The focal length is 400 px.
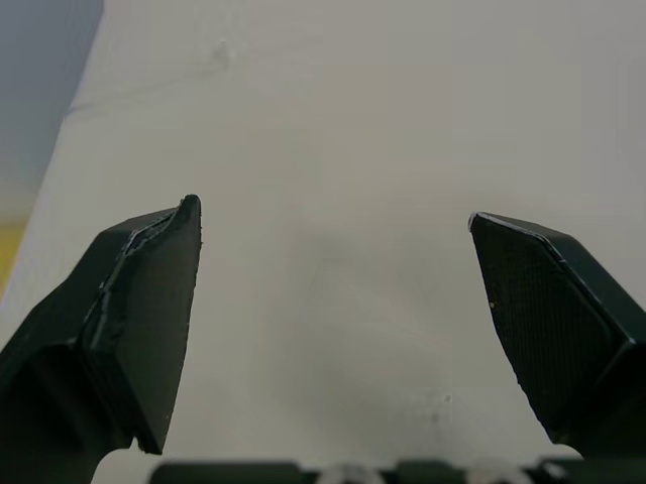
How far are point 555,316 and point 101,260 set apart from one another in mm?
77

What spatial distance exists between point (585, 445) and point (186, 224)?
0.085m

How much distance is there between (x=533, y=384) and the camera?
0.244 feet

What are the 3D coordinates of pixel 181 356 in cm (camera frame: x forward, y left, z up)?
(8.0, 2.9, -2.3)

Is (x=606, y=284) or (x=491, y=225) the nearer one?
(x=606, y=284)

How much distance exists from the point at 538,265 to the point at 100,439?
8.0 centimetres

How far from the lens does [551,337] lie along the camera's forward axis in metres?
0.069

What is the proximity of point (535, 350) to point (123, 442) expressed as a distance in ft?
0.245

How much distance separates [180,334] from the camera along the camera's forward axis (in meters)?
0.079

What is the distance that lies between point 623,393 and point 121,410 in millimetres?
76

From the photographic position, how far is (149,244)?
0.221 feet

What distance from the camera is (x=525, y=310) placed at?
0.077m

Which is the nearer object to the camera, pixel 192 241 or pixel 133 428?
pixel 133 428

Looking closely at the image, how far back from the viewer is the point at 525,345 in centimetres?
7.7

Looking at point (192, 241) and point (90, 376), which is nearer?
point (90, 376)

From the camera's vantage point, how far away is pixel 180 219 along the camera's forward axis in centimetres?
8.4

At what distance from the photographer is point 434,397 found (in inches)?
4.61

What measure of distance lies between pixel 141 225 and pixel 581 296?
0.255 feet

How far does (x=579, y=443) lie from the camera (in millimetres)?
65

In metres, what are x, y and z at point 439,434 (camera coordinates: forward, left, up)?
(0.113, -0.034, -0.056)

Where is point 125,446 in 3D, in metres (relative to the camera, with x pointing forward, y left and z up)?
(0.065, 0.033, -0.034)
